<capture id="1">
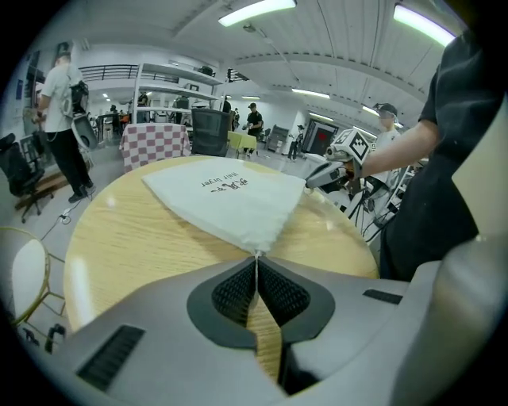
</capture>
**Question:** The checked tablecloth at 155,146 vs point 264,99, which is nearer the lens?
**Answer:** checked tablecloth at 155,146

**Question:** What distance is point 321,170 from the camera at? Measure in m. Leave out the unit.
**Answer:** 0.30

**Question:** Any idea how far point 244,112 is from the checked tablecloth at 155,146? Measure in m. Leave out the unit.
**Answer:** 5.93

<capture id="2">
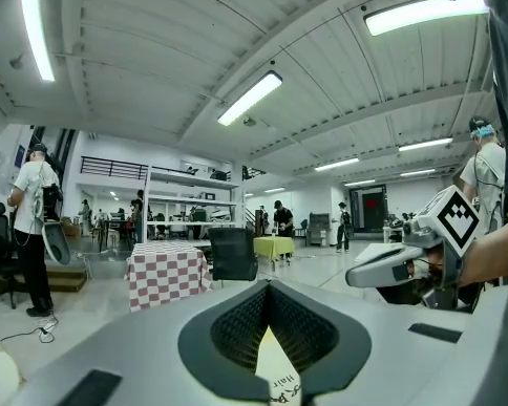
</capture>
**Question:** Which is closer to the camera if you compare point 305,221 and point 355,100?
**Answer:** point 355,100

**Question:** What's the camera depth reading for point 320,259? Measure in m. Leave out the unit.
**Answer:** 3.67

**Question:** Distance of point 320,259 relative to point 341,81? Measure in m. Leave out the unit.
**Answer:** 3.73

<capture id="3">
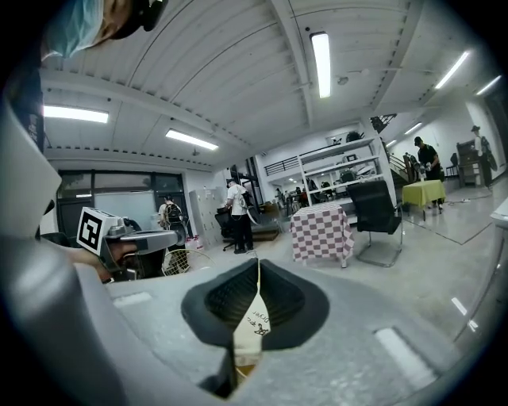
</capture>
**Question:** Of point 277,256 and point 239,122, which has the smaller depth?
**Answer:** point 277,256

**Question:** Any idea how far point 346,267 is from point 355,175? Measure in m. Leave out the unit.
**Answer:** 2.00

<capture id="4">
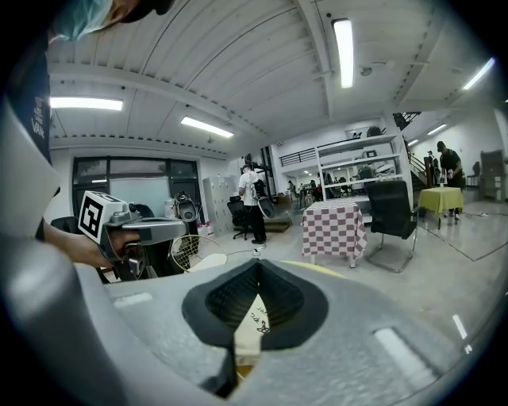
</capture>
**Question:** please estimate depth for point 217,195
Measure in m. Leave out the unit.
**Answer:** 3.65

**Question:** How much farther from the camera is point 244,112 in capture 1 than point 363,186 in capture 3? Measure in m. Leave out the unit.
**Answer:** 4.26

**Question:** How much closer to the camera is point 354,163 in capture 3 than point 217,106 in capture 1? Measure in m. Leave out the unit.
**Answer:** 0.55

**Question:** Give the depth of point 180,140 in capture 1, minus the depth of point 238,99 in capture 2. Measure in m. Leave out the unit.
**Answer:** -0.71

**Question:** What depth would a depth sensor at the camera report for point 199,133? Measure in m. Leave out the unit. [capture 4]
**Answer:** 2.73

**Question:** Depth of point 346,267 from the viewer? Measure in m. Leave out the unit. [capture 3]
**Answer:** 1.17

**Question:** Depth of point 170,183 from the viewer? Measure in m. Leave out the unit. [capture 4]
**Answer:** 3.12

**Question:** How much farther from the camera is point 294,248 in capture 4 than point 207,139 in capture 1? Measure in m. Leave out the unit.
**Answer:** 0.58

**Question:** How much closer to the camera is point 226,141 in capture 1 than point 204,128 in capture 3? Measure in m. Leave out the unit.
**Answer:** 0.56

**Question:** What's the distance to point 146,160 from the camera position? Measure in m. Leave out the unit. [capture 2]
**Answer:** 6.54

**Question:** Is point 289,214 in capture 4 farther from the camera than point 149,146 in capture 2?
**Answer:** No

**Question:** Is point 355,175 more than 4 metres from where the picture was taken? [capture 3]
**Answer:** No

